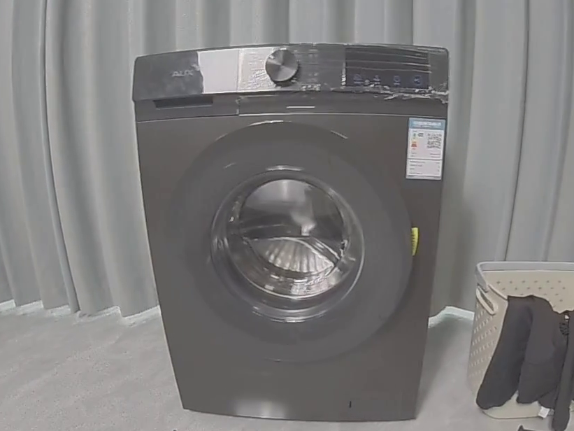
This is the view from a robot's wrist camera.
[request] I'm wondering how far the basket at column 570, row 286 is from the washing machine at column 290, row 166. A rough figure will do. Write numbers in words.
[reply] eighty-seven centimetres
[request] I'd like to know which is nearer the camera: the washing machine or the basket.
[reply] the washing machine
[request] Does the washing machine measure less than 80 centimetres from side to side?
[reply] yep
